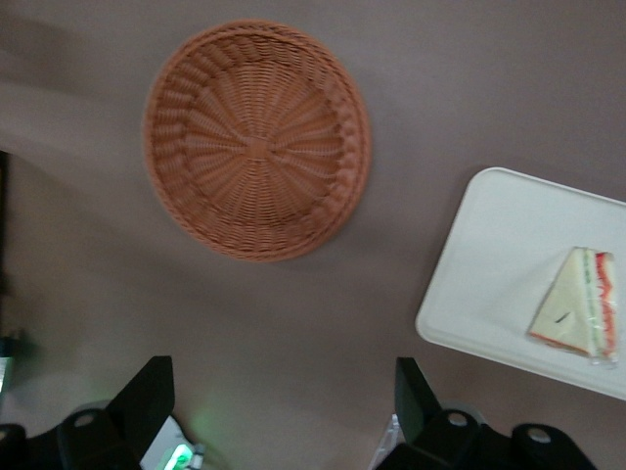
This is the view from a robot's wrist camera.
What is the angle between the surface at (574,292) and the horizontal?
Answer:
11°
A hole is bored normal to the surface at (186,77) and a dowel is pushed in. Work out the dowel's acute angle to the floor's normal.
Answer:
58°
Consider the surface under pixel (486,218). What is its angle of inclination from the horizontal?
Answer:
1°
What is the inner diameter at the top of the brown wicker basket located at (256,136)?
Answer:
0.273 m
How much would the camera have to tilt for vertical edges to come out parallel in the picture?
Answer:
73°
